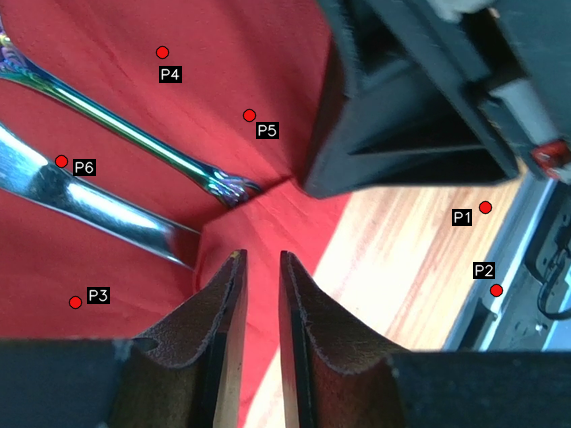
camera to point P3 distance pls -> 5.5 inches
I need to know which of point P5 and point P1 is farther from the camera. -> Point P1
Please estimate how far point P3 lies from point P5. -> 3.6 inches
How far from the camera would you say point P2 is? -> 13.4 inches
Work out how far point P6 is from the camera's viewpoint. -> 5.1 inches
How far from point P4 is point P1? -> 9.6 inches
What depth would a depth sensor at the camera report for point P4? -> 5.5 inches
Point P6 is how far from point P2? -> 12.6 inches
